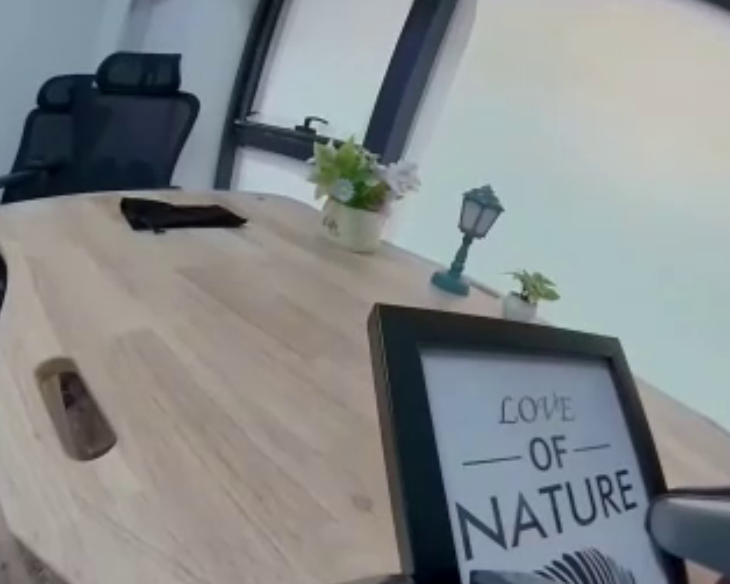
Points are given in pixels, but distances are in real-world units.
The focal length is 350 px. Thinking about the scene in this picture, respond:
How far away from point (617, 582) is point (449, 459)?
96 mm

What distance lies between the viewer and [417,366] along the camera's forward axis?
4.97 inches

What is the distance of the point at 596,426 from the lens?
0.128m

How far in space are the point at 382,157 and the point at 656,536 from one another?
3.882 feet

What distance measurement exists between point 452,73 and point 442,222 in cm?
48.2

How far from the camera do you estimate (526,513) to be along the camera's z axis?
0.103 m

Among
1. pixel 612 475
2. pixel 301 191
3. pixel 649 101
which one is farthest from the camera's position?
pixel 301 191

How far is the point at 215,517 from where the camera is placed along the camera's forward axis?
15.2 centimetres

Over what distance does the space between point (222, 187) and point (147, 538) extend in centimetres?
184.6

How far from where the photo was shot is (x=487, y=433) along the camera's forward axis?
0.118m

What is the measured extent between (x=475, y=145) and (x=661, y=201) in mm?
553

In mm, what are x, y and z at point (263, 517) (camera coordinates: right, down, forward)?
(-58, 112, 157)

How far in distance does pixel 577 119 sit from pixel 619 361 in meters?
0.973

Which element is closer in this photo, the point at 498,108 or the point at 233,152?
the point at 498,108

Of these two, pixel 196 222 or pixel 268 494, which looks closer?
pixel 268 494

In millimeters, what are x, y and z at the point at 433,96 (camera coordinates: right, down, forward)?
(197, -643, 1124)

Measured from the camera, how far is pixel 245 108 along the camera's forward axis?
163.6 centimetres

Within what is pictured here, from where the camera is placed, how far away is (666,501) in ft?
0.333

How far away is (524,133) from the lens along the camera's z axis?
0.952m

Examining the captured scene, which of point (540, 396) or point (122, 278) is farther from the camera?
point (122, 278)

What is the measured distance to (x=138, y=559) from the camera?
0.399ft

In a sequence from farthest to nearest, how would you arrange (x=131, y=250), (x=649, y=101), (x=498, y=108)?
(x=498, y=108) > (x=649, y=101) > (x=131, y=250)

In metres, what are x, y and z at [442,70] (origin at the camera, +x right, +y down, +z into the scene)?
(0.217, -0.724, 1.094)
